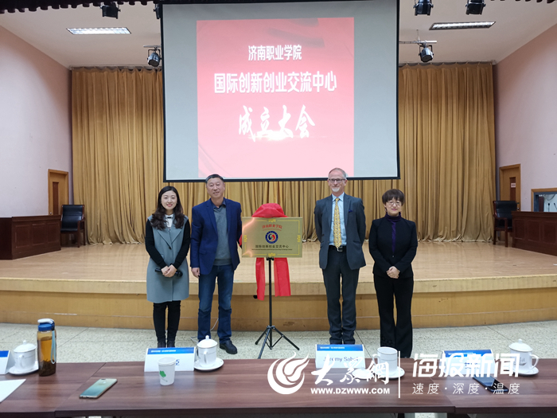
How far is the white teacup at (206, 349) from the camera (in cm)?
185.1
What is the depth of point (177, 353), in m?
1.802
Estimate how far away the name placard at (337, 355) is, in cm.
185.1
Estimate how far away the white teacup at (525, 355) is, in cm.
174.9
